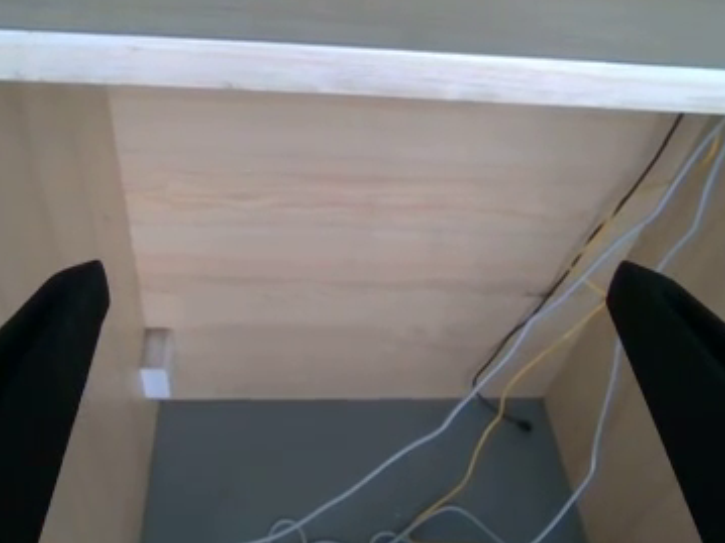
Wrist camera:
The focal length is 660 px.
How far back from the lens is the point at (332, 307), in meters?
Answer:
1.055
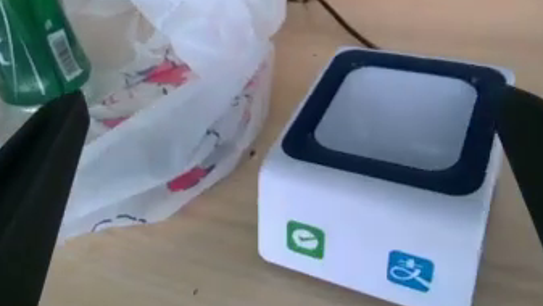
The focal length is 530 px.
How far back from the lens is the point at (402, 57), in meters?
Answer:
0.289
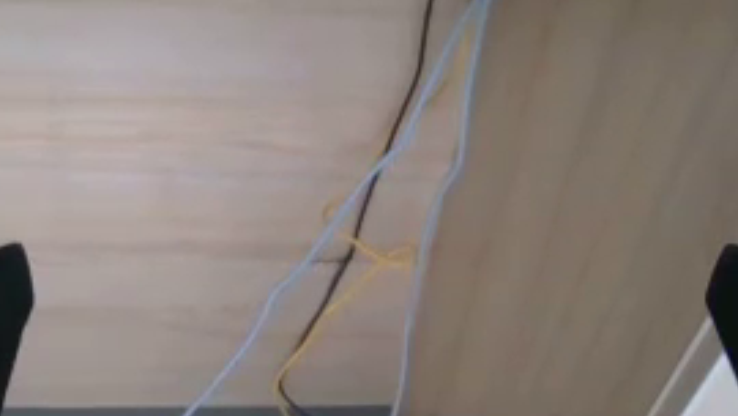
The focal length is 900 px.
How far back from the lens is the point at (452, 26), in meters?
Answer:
0.861
